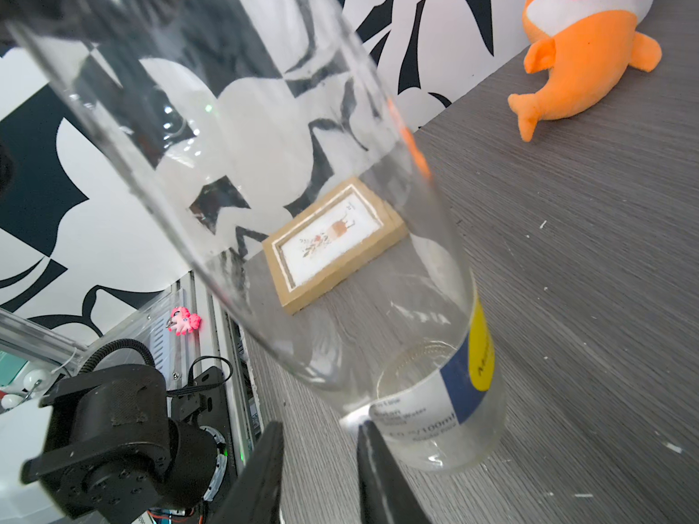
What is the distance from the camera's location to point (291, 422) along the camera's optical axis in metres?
0.287

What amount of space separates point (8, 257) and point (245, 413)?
15.35 inches

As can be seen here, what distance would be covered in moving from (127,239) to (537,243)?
531mm

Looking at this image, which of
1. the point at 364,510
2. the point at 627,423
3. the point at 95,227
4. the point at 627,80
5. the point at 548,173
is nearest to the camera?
the point at 364,510

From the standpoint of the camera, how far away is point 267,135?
7.9 centimetres

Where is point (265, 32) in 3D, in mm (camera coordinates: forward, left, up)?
(75, 21, 54)

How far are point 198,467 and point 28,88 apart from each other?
415mm

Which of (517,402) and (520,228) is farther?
(520,228)

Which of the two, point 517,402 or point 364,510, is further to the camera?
point 517,402

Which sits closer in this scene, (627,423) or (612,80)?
(627,423)

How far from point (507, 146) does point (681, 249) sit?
0.612ft

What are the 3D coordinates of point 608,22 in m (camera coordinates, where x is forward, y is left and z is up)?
(0.322, -0.254, 0.221)

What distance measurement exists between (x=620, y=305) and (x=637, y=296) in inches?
0.50

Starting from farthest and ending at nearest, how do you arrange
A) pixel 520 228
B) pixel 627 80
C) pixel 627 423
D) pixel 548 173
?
pixel 627 80 > pixel 548 173 > pixel 520 228 > pixel 627 423

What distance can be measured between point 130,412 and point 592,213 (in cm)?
40.6

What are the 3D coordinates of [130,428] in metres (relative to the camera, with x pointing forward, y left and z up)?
(0.194, 0.148, -0.105)

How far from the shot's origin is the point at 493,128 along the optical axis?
1.340 ft

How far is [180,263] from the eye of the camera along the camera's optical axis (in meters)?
0.491

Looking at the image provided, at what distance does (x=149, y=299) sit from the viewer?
0.499 m

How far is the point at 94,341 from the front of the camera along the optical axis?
49.5 centimetres

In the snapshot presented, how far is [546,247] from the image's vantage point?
28.9cm

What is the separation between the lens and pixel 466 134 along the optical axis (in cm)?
42.5

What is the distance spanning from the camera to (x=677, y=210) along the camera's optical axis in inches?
10.48
